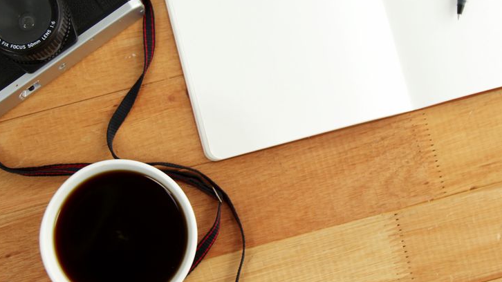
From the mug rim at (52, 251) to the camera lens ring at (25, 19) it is 13.5 cm.
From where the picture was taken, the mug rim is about 34.1 cm away.
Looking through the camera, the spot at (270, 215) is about 41.0 cm away.
